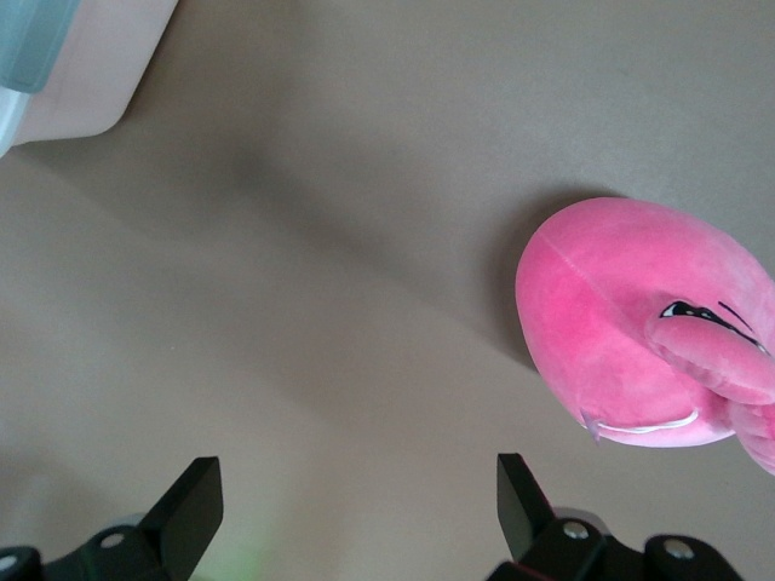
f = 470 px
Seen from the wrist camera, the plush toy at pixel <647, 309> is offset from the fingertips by 6.1 inches to the right.
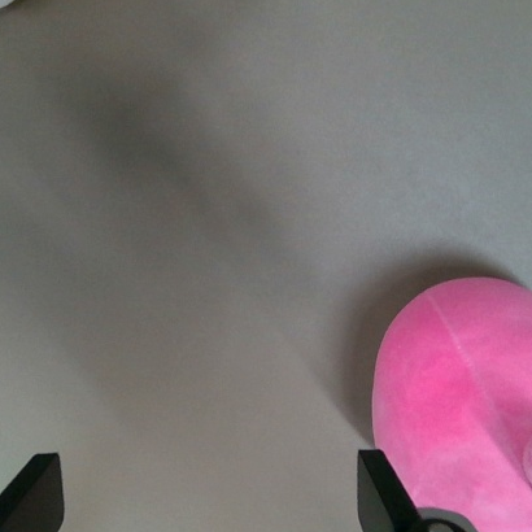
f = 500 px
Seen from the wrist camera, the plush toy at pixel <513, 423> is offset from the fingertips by 5.6 inches to the right.
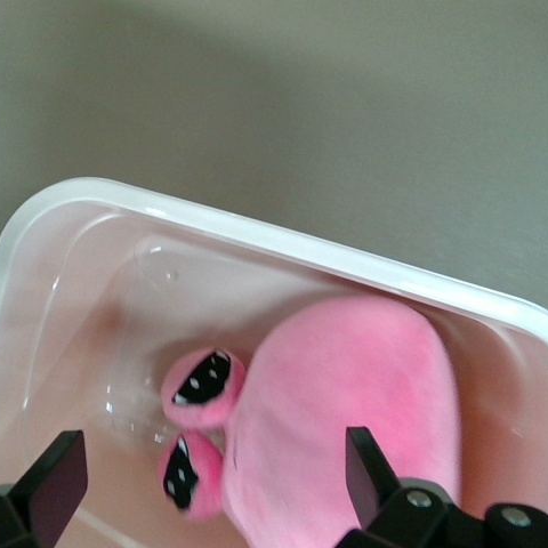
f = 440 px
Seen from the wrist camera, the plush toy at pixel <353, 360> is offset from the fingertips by 2.9 inches to the right.
